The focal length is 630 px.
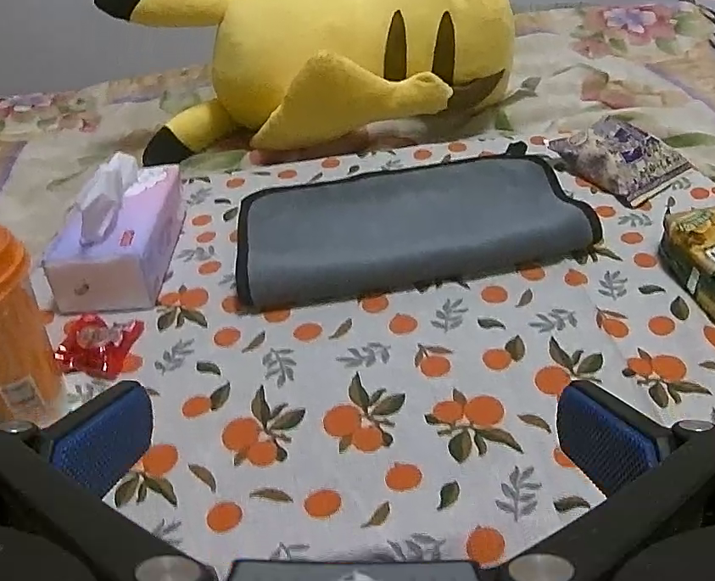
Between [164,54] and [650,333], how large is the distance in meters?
1.680

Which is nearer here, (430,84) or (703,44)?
(430,84)

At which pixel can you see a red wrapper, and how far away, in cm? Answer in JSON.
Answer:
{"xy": [97, 343], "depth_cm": 45.4}

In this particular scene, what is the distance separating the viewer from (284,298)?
49.1 cm

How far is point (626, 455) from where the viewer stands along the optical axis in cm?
11.0

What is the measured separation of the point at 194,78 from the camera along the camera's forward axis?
101.4 cm

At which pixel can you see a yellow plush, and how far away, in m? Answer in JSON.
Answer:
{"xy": [354, 43], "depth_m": 0.708}

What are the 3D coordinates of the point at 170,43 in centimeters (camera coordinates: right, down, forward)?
(-55.4, -72.1, 170.9)

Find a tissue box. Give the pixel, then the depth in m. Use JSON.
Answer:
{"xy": [120, 237], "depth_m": 0.490}

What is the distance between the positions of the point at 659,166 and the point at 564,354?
0.961 feet

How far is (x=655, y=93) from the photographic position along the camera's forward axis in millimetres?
829

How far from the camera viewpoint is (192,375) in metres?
0.442

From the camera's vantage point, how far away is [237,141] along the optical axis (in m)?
0.804

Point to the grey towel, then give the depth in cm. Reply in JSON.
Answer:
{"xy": [413, 231], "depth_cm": 54.3}

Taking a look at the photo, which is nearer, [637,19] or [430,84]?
[430,84]

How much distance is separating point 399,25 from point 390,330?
42.8 centimetres

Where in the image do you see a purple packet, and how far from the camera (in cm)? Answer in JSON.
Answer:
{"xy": [619, 159], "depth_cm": 58.7}

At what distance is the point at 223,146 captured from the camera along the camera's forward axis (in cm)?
79.6

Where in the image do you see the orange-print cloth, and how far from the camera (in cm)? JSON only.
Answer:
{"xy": [354, 400], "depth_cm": 41.2}

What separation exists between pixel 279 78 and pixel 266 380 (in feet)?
1.331

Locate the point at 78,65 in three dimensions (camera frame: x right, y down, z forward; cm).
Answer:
(-85.1, -66.8, 169.8)

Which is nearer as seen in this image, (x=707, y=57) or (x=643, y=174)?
(x=643, y=174)

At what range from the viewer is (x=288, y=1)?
0.692m
